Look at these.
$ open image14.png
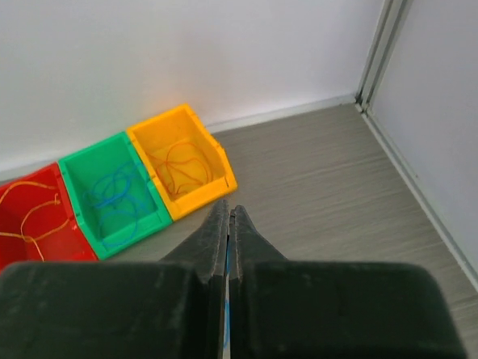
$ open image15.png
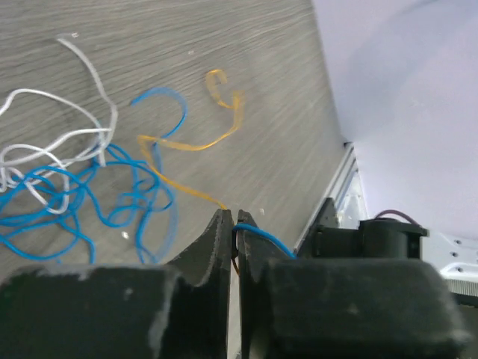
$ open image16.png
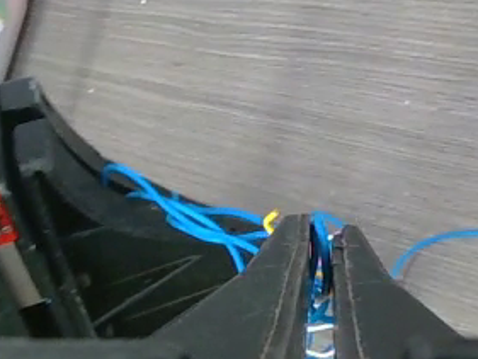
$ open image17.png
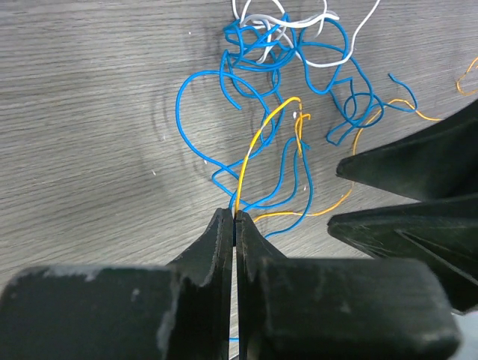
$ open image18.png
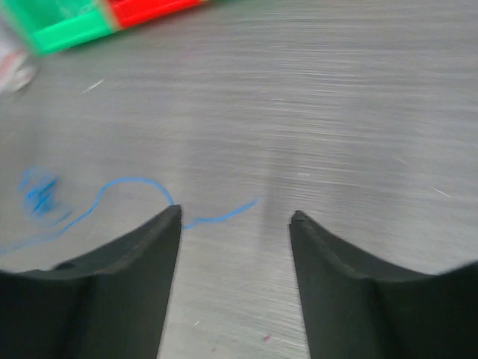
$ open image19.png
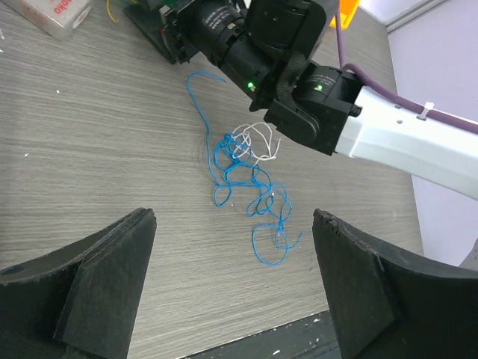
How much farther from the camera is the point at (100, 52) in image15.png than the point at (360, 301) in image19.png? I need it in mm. 106 millimeters
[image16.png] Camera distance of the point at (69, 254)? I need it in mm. 225 millimeters
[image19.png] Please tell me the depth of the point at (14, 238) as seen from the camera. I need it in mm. 255 millimeters
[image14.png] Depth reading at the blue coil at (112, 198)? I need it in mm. 558 millimeters
